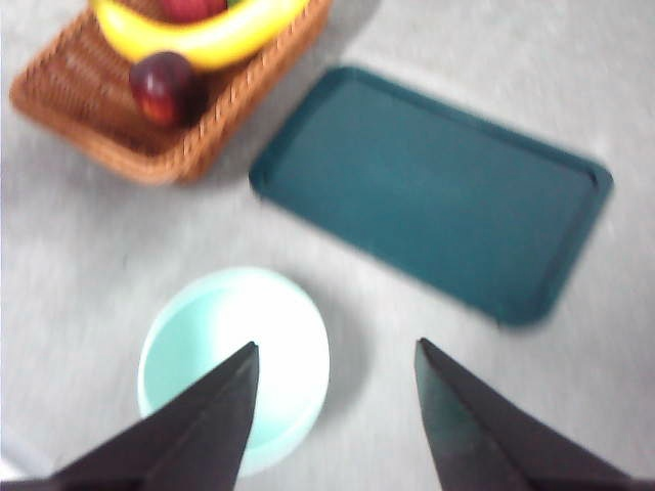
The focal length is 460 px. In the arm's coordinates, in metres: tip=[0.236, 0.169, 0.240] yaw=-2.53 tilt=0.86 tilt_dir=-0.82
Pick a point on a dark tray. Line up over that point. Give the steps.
Dark tray: at (430, 189)
Spot straight below the gripper: (383, 432)
Gap right in the picture ≈ 0.047 m
Gap up in the picture ≈ 0.185 m
Picture right, in the arm's axes = (cos(yaw), sin(yaw)) = (cos(-2.53), sin(-2.53)) = (-0.819, -0.574)
Picture up, in the arm's axes = (-sin(yaw), cos(yaw)) = (0.574, -0.819)
Move = gap right × picture right + gap up × picture up = 0.047 × (-0.819, -0.574) + 0.185 × (0.574, -0.819) = (0.068, -0.178) m
Target = tip + move = (0.236, 0.169) + (0.068, -0.178) = (0.304, -0.009) m
Length of the move = √(0.068² + (-0.178)²) = 0.191 m
Already lined up (within 0.02 m)? 0.191 ≥ 0.02, so no
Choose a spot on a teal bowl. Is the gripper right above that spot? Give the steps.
Teal bowl: at (272, 353)
Spot straight below the gripper: (383, 432)
Gap right in the picture ≈ -0.079 m
Gap up in the picture ≈ 0.054 m
Picture right, in the arm's axes = (cos(yaw), sin(yaw)) = (cos(-2.53), sin(-2.53)) = (-0.819, -0.574)
Picture up, in the arm's axes = (-sin(yaw), cos(yaw)) = (0.574, -0.819)
Move = gap right × picture right + gap up × picture up = -0.079 × (-0.819, -0.574) + 0.054 × (0.574, -0.819) = (0.096, 0.001) m
Target = tip + move = (0.236, 0.169) + (0.096, 0.001) = (0.332, 0.170) m
Length of the move = √(0.096² + 0.001²) = 0.096 m
Lined up (within 0.02 m)? 0.096 ≥ 0.02, so no
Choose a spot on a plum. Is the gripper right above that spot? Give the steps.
Plum: at (165, 88)
Spot straight below the gripper: (383, 432)
Gap right in the picture ≈ -0.161 m
Gap up in the picture ≈ 0.252 m
Picture right, in the arm's axes = (cos(yaw), sin(yaw)) = (cos(-2.53), sin(-2.53)) = (-0.819, -0.574)
Picture up, in the arm's axes = (-sin(yaw), cos(yaw)) = (0.574, -0.819)
Move = gap right × picture right + gap up × picture up = -0.161 × (-0.819, -0.574) + 0.252 × (0.574, -0.819) = (0.277, -0.114) m
Target = tip + move = (0.236, 0.169) + (0.277, -0.114) = (0.513, 0.055) m
Length of the move = √(0.277² + (-0.114)²) = 0.300 m
Lined up (within 0.02 m)? 0.300 ≥ 0.02, so no
